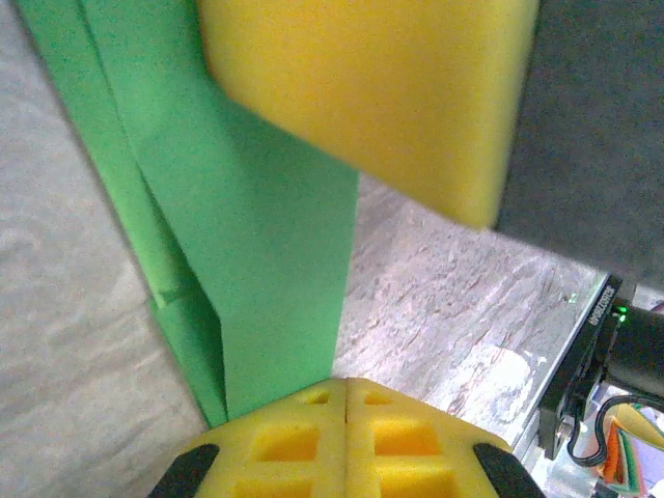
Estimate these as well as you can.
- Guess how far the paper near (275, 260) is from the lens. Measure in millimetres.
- 71 millimetres.
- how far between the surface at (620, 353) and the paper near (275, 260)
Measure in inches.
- 12.1 inches.
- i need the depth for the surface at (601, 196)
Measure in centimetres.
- 3.5 centimetres.
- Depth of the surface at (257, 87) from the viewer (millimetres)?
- 46 millimetres.
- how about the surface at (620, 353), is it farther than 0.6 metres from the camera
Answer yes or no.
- No.
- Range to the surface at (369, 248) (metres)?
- 0.091 metres.
